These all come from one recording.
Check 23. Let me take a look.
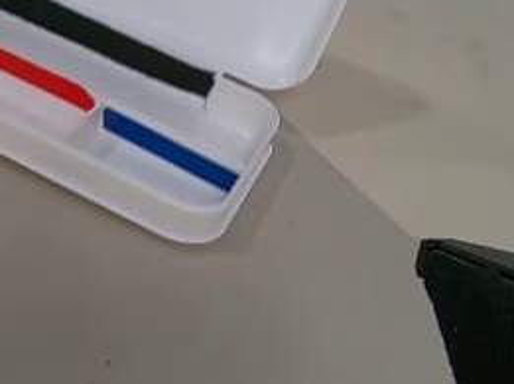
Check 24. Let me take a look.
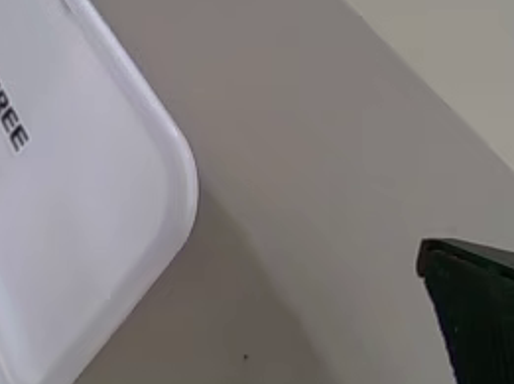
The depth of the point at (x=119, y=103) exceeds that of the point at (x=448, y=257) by three inches.
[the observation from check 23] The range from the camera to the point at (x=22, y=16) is twelve inches.
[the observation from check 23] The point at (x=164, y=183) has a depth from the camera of eleven inches.
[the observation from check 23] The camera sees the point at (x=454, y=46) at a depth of seventeen inches.
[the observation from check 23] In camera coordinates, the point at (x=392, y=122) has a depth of fourteen inches.
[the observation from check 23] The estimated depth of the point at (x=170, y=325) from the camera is nine inches.
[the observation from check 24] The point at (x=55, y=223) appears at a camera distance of seven inches.
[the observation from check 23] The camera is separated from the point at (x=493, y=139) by fifteen inches.
